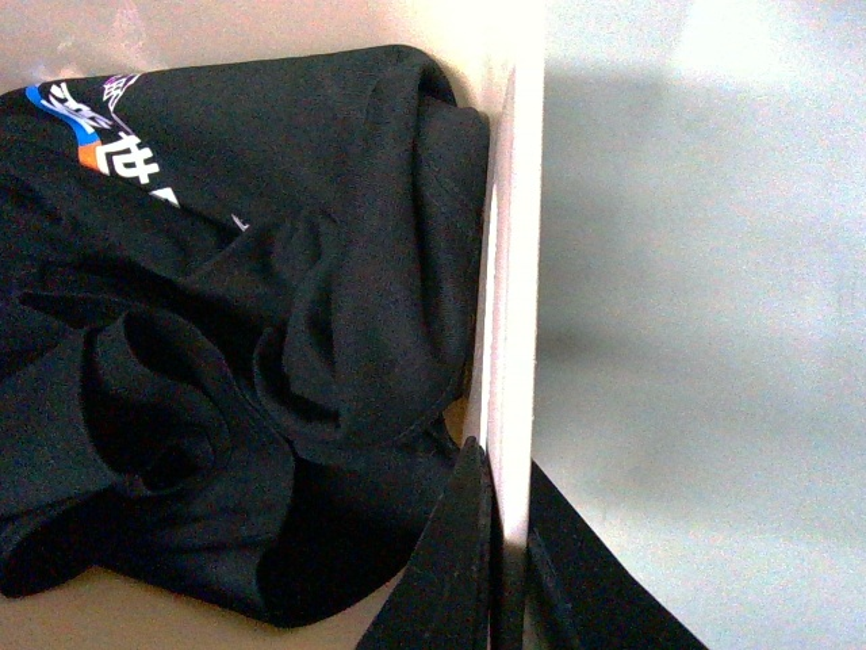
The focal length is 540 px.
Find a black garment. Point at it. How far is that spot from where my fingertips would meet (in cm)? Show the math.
Where the fingertips would meet: pixel (475, 453), depth ≈ 10.0 cm
Black garment: pixel (233, 352), depth ≈ 25.6 cm
Forward = object depth − fingertip depth = 25.6 − 10.0 = 15.6 cm
Right of the fingertips ≈ -10.3 cm
Down from the fingertips ≈ -1.3 cm
Distance = √(forward² + right² + down²) = √(15.6² + (-10.3)² + (-1.3)²) = 18.7 cm
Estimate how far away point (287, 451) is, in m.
0.246
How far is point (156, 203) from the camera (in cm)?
26.5
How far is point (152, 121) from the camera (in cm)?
23.0
